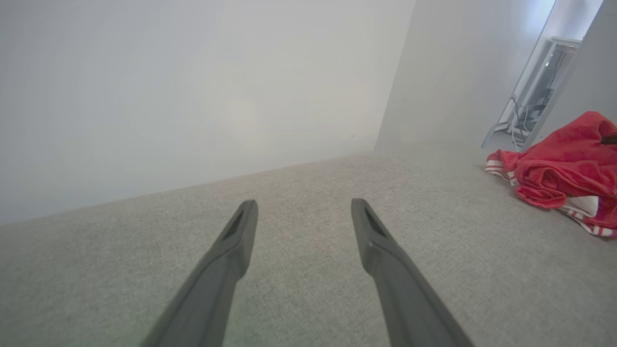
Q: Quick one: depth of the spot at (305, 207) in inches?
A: 9.2 inches.
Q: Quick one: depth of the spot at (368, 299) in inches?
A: 6.2 inches.
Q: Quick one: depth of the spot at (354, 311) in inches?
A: 5.9 inches.
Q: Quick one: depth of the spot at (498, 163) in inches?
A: 14.5 inches.
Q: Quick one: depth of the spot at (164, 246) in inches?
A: 6.9 inches.
